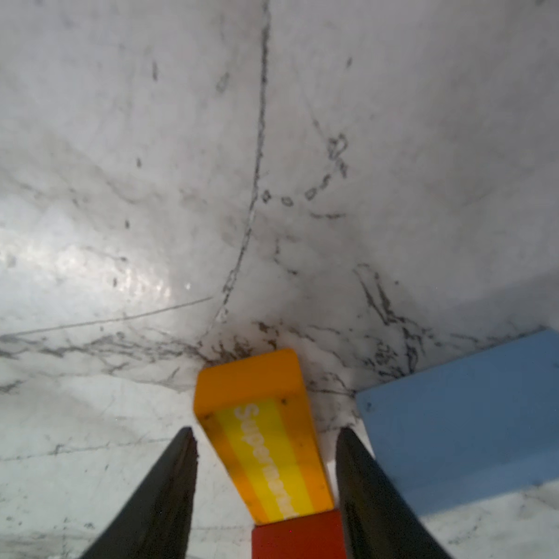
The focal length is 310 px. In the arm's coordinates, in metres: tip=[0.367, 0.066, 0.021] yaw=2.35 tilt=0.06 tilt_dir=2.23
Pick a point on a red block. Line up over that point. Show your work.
Red block: pixel (299, 537)
Spot straight below the gripper: (265, 447)
Offset right in the picture ≈ 0.014 m
Offset up in the picture ≈ -0.059 m
Picture right, in the arm's axes = (cos(yaw), sin(yaw)) = (cos(2.35), sin(2.35)) = (-0.703, 0.711)
Picture up, in the arm's axes = (-sin(yaw), cos(yaw)) = (-0.711, -0.703)
Move = offset right × picture right + offset up × picture up = 0.014 × (-0.703, 0.711) + (-0.059) × (-0.711, -0.703) = (0.032, 0.051) m
New position = tip + move = (0.367, 0.066) + (0.032, 0.051) = (0.399, 0.117) m
Distance to move = √(0.032² + 0.051²) = 0.060 m
Lined up to begin with (within 0.02 m)? 0.060 ≥ 0.02, so no
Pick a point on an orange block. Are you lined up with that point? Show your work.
Orange block: pixel (250, 382)
Spot straight below the gripper: (265, 447)
Offset right in the picture ≈ -0.004 m
Offset up in the picture ≈ 0.028 m
Picture right, in the arm's axes = (cos(yaw), sin(yaw)) = (cos(2.35), sin(2.35)) = (-0.703, 0.711)
Picture up, in the arm's axes = (-sin(yaw), cos(yaw)) = (-0.711, -0.703)
Move = offset right × picture right + offset up × picture up = -0.004 × (-0.703, 0.711) + 0.028 × (-0.711, -0.703) = (-0.017, -0.023) m
New position = tip + move = (0.367, 0.066) + (-0.017, -0.023) = (0.350, 0.043) m
Distance to move = √((-0.017)² + (-0.023)²) = 0.029 m
Lined up (within 0.02 m)? 0.029 ≥ 0.02, so no
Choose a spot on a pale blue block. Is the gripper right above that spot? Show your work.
Pale blue block: pixel (506, 420)
Spot straight below the gripper: (265, 447)
Offset right in the picture ≈ 0.057 m
Offset up in the picture ≈ 0.024 m
Picture right, in the arm's axes = (cos(yaw), sin(yaw)) = (cos(2.35), sin(2.35)) = (-0.703, 0.711)
Picture up, in the arm's axes = (-sin(yaw), cos(yaw)) = (-0.711, -0.703)
Move = offset right × picture right + offset up × picture up = 0.057 × (-0.703, 0.711) + 0.024 × (-0.711, -0.703) = (-0.057, 0.024) m
New position = tip + move = (0.367, 0.066) + (-0.057, 0.024) = (0.310, 0.090) m
Distance to move = √((-0.057)² + 0.024²) = 0.062 m
Lined up (within 0.02 m)? 0.062 ≥ 0.02, so no
